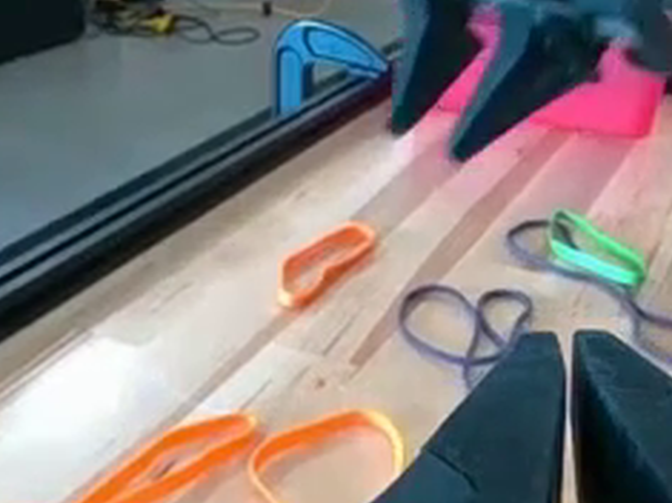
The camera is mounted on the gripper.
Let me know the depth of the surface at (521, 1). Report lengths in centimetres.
39.9 cm.

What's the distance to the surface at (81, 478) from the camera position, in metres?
0.332 m.

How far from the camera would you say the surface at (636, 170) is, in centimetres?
57.2 cm.

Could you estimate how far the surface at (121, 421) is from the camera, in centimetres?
36.0 cm.

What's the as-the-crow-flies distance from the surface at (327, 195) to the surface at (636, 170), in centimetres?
20.0 cm.

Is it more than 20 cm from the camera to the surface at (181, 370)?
Yes.

